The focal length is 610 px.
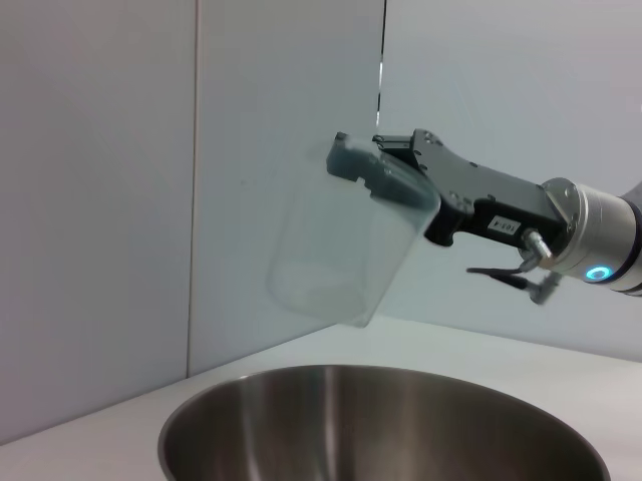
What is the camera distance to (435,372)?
0.70 meters

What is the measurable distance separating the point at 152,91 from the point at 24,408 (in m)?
0.29

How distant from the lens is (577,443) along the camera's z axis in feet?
1.04

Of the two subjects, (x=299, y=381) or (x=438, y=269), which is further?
(x=438, y=269)

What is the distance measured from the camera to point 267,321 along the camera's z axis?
747 mm

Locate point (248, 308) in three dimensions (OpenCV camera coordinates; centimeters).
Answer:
(-7.7, 7.6, 71.1)

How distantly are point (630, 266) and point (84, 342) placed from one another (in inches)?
16.83

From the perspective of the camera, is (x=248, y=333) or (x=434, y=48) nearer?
(x=248, y=333)

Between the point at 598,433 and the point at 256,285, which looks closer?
the point at 598,433

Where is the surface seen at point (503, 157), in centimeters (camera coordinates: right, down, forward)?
(26.4, -12.0, 86.1)

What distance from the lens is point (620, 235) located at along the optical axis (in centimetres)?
40.7

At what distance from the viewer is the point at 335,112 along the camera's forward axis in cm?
83.7

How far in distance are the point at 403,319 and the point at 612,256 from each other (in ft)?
1.84

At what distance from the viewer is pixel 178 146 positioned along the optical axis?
592mm

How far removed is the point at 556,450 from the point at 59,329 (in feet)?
1.25

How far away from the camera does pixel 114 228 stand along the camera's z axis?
53.7cm

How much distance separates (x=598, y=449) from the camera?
0.52m

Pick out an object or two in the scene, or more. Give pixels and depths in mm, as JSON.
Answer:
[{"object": "table", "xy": [90, 426], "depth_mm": 513}]
